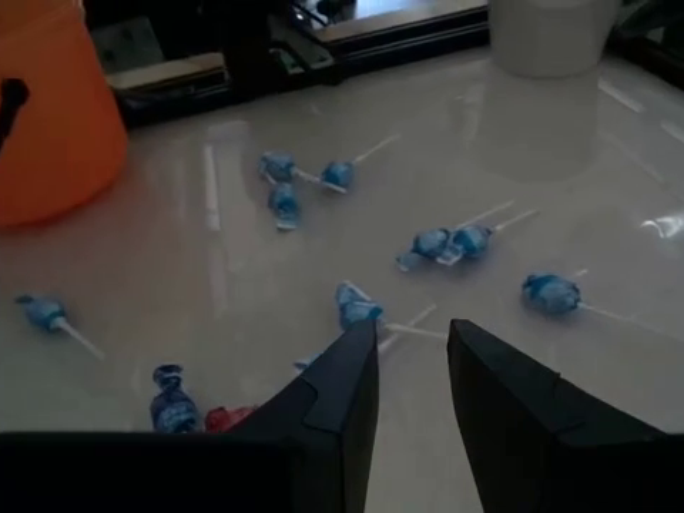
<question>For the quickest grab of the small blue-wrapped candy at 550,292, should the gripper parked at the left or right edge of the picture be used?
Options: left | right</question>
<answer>right</answer>
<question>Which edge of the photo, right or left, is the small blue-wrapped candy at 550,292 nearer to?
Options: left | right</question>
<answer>right</answer>
